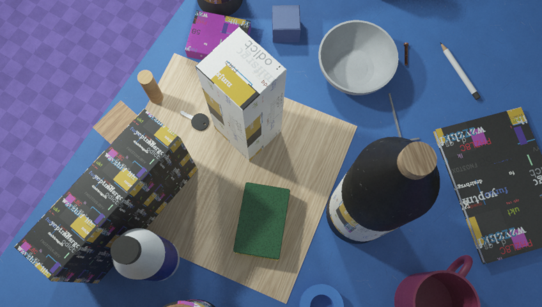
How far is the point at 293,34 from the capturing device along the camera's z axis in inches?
30.42

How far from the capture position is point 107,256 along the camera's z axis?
65.1 centimetres

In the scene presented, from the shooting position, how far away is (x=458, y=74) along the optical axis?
0.780 metres

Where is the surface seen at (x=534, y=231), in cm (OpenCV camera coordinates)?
(37.4, 11.1, 70.8)

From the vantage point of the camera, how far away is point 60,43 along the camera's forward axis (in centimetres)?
148.8

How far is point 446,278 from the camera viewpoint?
66.1 cm

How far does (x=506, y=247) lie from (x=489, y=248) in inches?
0.93

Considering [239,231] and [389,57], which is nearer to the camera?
[239,231]

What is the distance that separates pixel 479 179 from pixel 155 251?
1.539 feet

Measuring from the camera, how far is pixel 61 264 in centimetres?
54.6

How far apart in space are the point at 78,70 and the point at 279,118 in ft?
3.243

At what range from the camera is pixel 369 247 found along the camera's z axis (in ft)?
2.336

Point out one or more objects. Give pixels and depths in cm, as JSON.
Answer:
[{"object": "sponge", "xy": [261, 221], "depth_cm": 68.9}, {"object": "pen", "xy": [460, 72], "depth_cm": 77.6}, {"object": "box", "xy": [109, 202], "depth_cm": 56.5}, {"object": "mug", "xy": [439, 288], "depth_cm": 69.4}]

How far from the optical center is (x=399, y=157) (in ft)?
1.428

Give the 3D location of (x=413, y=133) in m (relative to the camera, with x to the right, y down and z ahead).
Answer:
(0.216, -0.030, 0.758)

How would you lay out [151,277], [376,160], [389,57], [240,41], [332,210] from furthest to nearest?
[389,57]
[332,210]
[151,277]
[240,41]
[376,160]

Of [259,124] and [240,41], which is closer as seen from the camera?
[240,41]

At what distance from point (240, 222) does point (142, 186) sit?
6.24 inches
